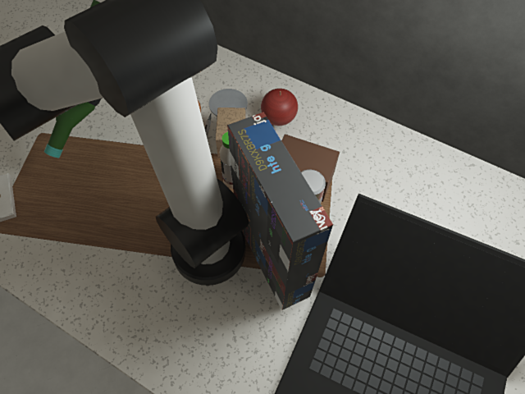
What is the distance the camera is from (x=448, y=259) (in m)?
0.694

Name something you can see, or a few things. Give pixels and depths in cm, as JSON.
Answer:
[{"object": "coaster", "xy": [227, 100], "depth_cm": 104.4}]

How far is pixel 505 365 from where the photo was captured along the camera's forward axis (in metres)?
0.728

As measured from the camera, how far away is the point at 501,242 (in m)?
0.871

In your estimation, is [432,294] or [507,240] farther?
[507,240]

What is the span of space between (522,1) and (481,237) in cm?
44.9

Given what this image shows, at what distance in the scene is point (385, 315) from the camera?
774mm

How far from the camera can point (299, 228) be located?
0.558m

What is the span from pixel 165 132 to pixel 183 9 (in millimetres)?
141

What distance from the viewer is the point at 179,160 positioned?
0.561 meters

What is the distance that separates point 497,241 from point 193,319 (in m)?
0.598

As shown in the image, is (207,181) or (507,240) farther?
(507,240)

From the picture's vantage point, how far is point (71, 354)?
1.339m

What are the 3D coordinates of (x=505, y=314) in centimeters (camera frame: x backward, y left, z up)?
(-69.5, -37.6, -18.2)

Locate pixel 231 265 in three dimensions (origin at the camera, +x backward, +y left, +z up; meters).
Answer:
(-0.805, 0.055, -0.123)

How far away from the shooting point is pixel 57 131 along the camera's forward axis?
863 millimetres

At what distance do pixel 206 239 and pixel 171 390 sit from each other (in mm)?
258

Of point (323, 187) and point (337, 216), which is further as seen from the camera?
point (337, 216)
